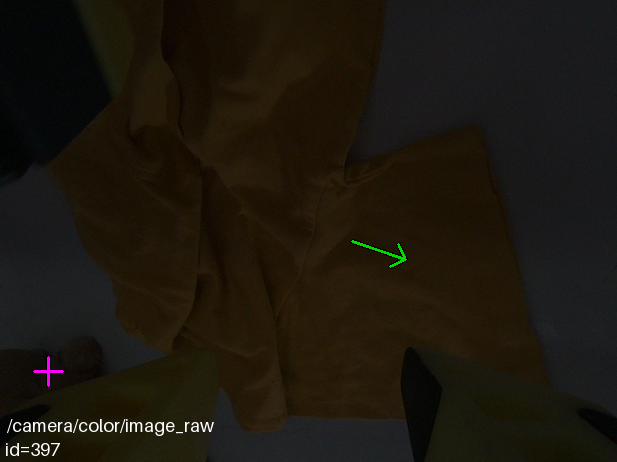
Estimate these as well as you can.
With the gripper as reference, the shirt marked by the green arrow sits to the right.
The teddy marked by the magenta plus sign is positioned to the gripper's left.
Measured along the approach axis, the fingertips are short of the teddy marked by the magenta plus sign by 0.198 m.
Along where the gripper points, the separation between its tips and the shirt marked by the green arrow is 0.115 m.
